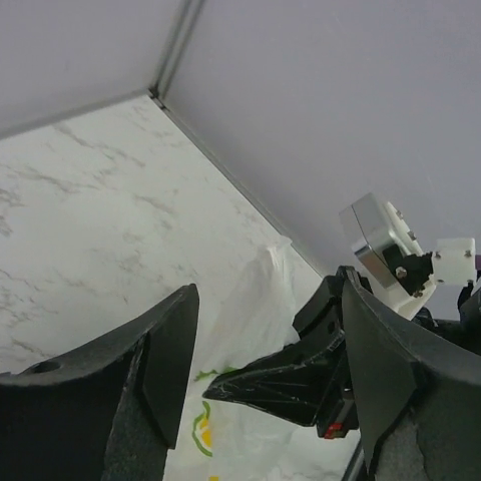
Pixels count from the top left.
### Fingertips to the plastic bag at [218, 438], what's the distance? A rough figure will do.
24cm

